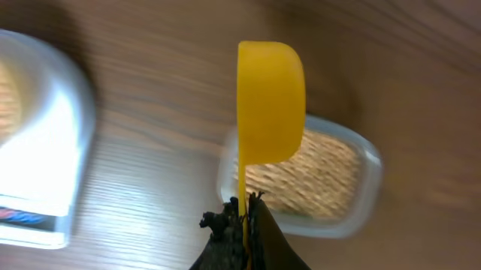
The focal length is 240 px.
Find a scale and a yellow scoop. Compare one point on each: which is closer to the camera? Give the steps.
Scale: at (43, 152), depth ≈ 23.7 cm
Yellow scoop: at (271, 87), depth ≈ 10.1 cm
Compare the depths: 10.1 < 23.7
Closer to the camera: yellow scoop
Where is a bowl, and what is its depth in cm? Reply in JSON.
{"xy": [299, 225], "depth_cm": 26.0}
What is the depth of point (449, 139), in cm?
35.5
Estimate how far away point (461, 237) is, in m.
0.388
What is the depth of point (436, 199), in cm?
36.8
